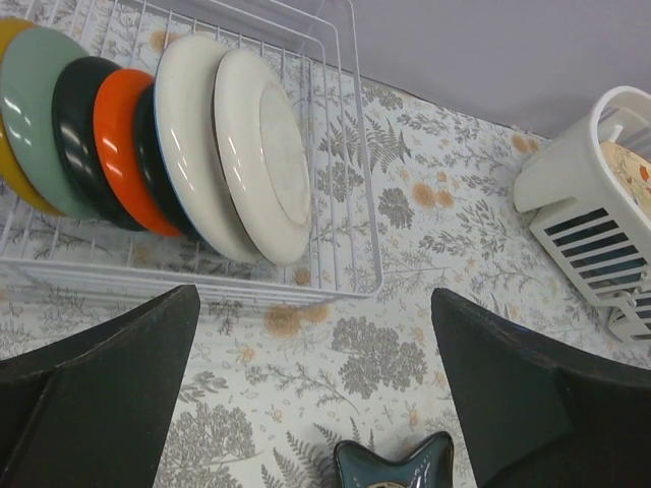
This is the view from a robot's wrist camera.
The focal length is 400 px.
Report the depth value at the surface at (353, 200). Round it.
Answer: 52cm
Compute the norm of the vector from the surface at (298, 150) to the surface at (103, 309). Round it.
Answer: 24cm
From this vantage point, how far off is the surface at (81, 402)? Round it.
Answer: 8cm
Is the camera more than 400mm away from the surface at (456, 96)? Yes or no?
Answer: Yes
